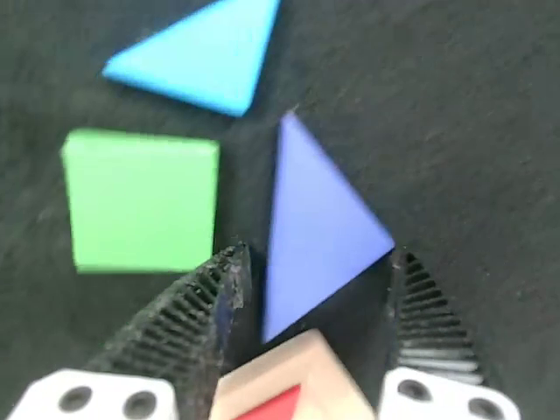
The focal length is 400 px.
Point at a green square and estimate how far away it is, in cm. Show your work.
Position in the image: (141, 190)
Endpoints: (69, 200), (215, 200)
Size in pixels = 215 - 69 = 146 px
Real size: about 3.8 cm
Depth = focal length * real size / size in pixels = 400 * 3.8 / 146 = 10.4 cm
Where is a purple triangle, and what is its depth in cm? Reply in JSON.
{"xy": [327, 236], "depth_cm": 12.1}
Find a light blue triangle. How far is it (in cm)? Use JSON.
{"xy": [203, 61], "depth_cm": 9.9}
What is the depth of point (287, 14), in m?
0.103
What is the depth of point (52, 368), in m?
0.121
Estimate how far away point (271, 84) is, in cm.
10.7
